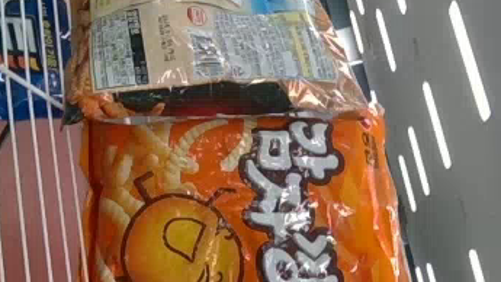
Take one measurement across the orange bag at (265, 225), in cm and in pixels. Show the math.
Real span: about 21.0 cm
Edges: (88, 232), (398, 221)
Span in the image = sqrt((398 - 88)^2 + (232 - 221)^2) = 310 px
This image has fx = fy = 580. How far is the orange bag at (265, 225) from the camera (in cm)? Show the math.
Depth = focal length * real span / span in the image = 580 * 21.0 / 310 = 39.3 cm
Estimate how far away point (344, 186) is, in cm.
37.8
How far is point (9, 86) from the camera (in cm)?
42.7
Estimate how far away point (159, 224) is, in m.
0.366
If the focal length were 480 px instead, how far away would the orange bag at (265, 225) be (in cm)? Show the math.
Depth = focal length * real span / span in the image = 480 * 21.0 / 310 = 32.5 cm
